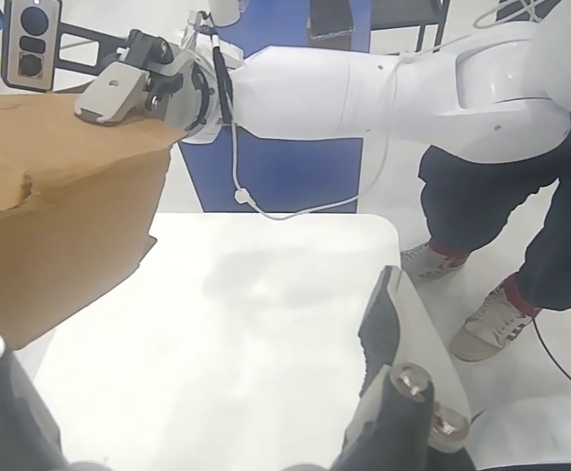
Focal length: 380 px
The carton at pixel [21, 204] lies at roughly 0.111 m from the camera.
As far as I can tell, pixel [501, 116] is 0.362 m from the camera.
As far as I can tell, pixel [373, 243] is 0.706 m from the camera.
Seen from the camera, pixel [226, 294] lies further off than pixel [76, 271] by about 0.507 m.
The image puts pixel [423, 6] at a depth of 1.716 m.
